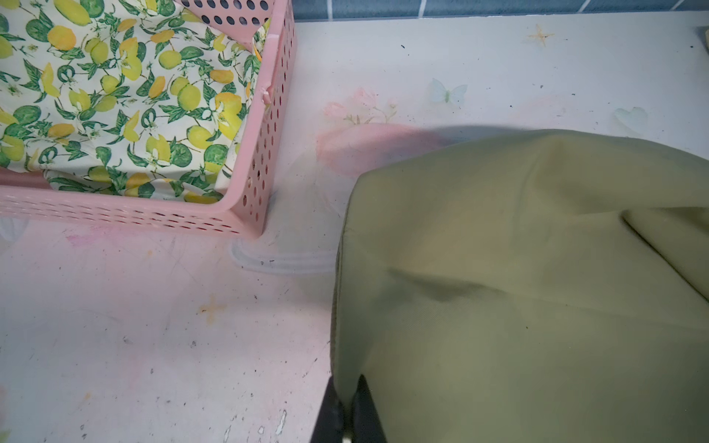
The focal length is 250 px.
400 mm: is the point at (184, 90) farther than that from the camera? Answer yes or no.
no

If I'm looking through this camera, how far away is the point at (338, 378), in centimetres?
It's about 8.8 cm away.

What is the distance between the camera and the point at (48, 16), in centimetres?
24.1 cm, roughly.

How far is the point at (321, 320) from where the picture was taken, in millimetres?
Roughly 213 mm from the viewpoint.

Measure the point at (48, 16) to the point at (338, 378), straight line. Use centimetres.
Straight line: 40.7 cm.

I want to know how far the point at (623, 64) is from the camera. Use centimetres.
Estimated at 29.2 cm.

